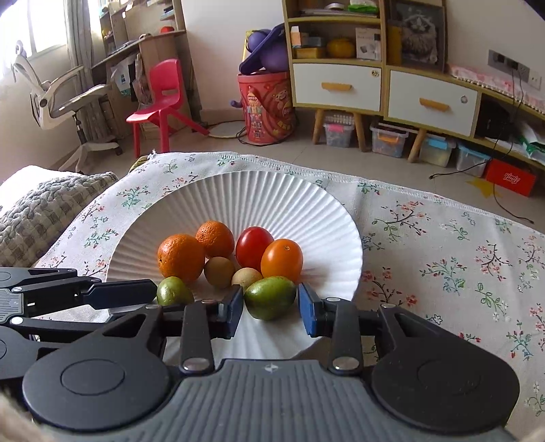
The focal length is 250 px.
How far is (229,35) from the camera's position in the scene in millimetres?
1089

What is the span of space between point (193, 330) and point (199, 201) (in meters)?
0.200

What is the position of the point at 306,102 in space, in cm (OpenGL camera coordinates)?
(14.9, 54.1, -95.7)

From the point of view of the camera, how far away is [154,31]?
1.245 m

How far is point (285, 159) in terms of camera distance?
1047 mm

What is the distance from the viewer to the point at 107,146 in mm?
1397

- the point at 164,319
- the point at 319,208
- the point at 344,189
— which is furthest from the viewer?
the point at 344,189

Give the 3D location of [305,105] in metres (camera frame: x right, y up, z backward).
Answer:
(0.147, 0.531, -0.970)

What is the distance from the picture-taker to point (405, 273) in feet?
0.659

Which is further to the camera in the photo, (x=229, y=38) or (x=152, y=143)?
(x=152, y=143)

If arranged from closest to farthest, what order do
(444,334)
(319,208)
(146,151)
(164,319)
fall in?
(444,334) < (164,319) < (319,208) < (146,151)

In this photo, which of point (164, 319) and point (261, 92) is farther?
point (261, 92)

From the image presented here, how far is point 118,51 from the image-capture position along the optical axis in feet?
3.930

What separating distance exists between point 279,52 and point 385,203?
3.122ft

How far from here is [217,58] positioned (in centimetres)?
122.0

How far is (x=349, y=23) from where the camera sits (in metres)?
0.757

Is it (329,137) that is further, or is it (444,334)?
(329,137)

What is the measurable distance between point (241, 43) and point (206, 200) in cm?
131.0

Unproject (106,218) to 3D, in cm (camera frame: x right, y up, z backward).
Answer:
(-22.7, 1.8, -29.8)

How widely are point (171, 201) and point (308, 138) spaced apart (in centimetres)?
104.4

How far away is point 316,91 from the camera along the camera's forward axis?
902 millimetres

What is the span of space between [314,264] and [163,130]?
1.179 m

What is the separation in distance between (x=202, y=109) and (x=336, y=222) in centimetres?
161.3
